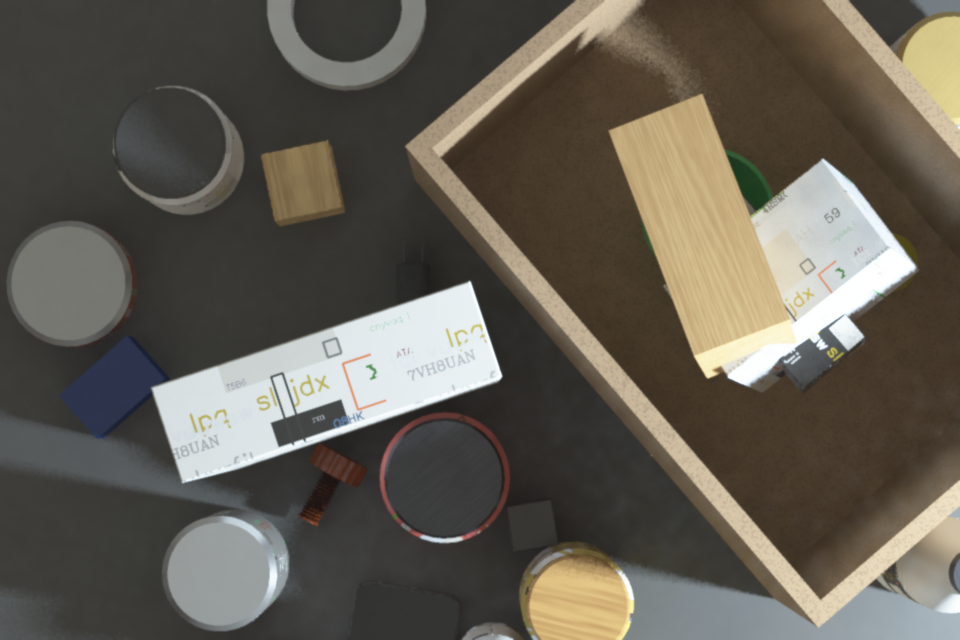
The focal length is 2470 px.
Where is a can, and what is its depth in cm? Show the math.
Pixel: (72, 284)
Edge pixels: (72, 221), (72, 346)
Span in pixels = 346 - 221 = 125 px
Physical span ≈ 8.4 cm
Distance from the camera = focal length · physical span / span in pixels = 2470 · 8.4 / 125 = 166.0 cm
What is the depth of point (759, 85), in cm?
170.7
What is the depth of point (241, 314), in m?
1.71
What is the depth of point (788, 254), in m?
1.54
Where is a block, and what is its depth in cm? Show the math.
Pixel: (114, 387)
Edge pixels: (79, 418), (150, 356)
Span in pixels = √((150 - 79)² + (418 - 356)²) = 94 px
Physical span ≈ 6.4 cm
Distance from the camera = focal length · physical span / span in pixels = 2470 · 6.4 / 94 = 168.2 cm
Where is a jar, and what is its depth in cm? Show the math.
Pixel: (575, 595)
Edge pixels: (520, 591), (631, 591)
Span in pixels = 631 - 520 = 111 px
Physical span ≈ 7.3 cm
Distance from the camera = focal length · physical span / span in pixels = 2470 · 7.3 / 111 = 162.4 cm
